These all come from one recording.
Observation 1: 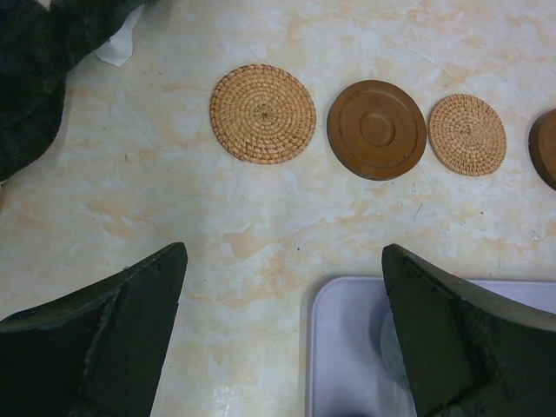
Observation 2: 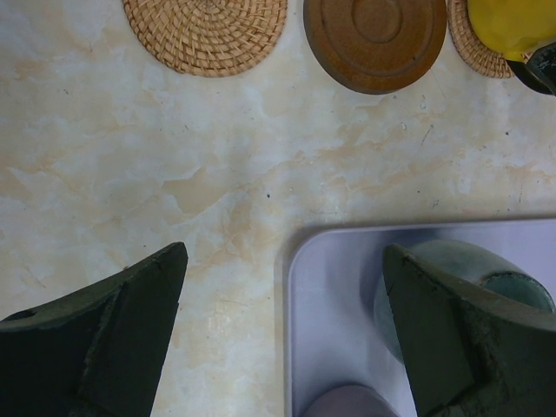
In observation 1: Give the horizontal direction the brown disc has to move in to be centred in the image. left
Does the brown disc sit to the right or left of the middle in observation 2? right
